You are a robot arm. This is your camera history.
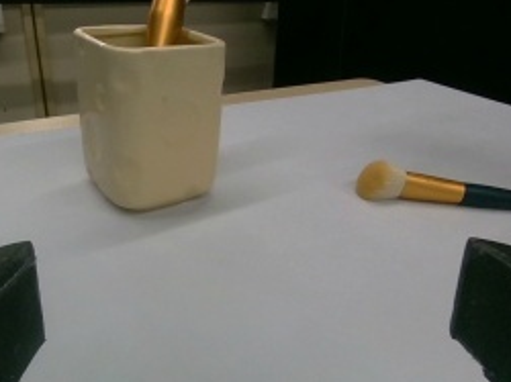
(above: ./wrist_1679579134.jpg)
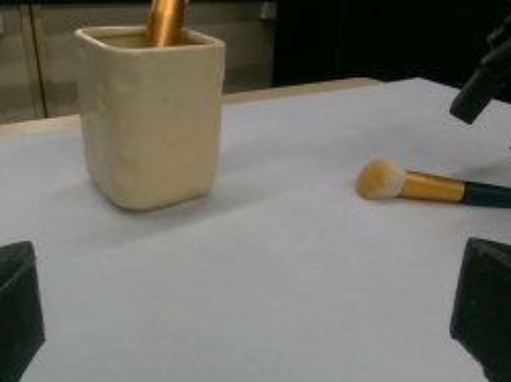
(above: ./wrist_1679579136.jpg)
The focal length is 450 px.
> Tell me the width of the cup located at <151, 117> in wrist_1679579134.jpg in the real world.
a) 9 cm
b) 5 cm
a
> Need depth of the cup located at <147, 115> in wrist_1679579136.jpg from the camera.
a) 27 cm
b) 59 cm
a
